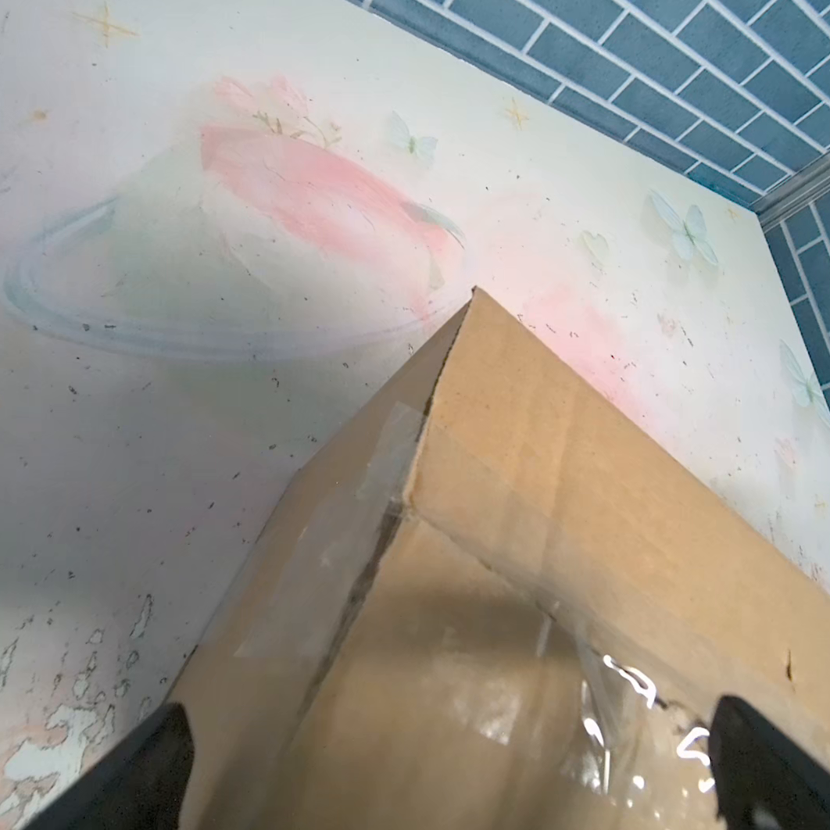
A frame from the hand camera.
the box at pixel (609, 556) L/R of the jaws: right
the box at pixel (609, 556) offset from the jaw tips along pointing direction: 39 millimeters
